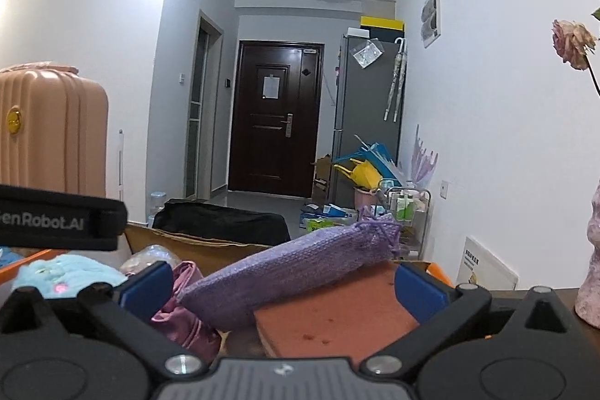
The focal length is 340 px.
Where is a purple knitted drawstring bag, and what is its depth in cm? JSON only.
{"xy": [224, 299], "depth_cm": 18.7}
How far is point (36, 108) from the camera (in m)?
0.28
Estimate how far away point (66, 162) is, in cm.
33.1
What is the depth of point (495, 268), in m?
0.93
